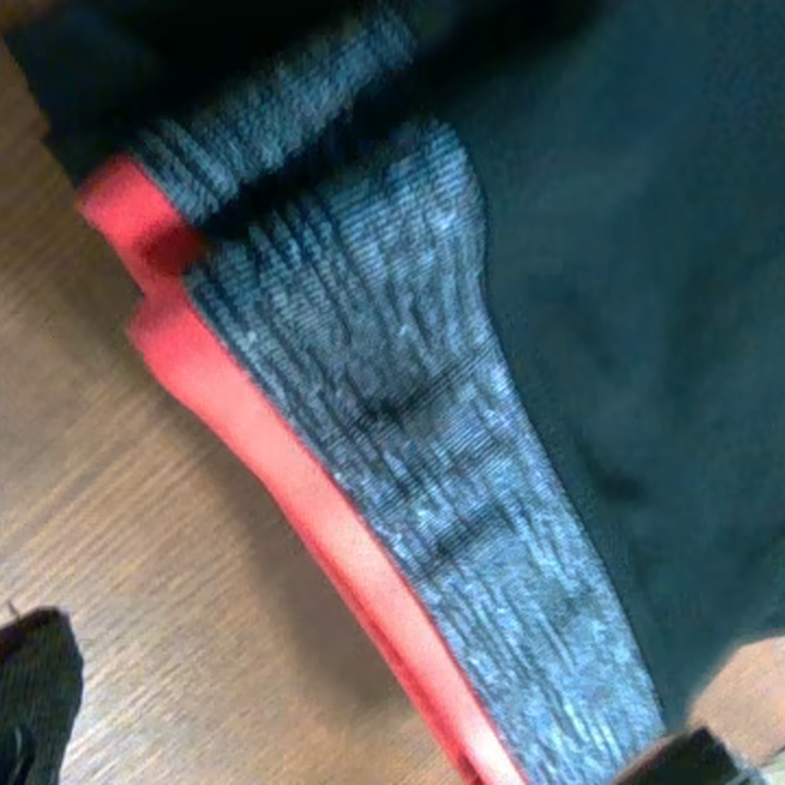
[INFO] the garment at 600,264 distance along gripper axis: 75 millimetres
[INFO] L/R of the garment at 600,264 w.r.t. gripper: right
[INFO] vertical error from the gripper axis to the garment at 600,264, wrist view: up by 33 millimetres
